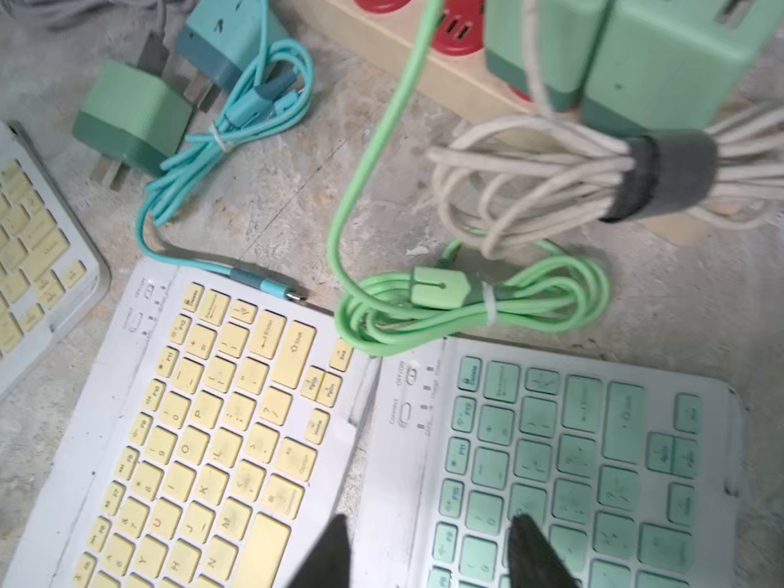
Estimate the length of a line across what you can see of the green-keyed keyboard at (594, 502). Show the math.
Physical size ≈ 12.4 cm
Edge pixels: (421, 499), (735, 506)
Size in pixels = √((735 − 421)² + (506 − 499)²) = 314 px
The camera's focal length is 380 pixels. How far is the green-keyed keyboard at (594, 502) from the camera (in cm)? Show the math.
Distance from the camera = focal length × physical size ÷ size in pixels = 380 × 12.4 ÷ 314 = 15.0 cm
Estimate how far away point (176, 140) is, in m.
0.213
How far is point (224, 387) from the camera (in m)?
0.188
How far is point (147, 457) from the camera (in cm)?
19.0
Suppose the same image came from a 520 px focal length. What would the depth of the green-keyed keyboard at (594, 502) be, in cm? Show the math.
Distance from the camera = focal length × physical size ÷ size in pixels = 520 × 12.4 ÷ 314 = 20.5 cm
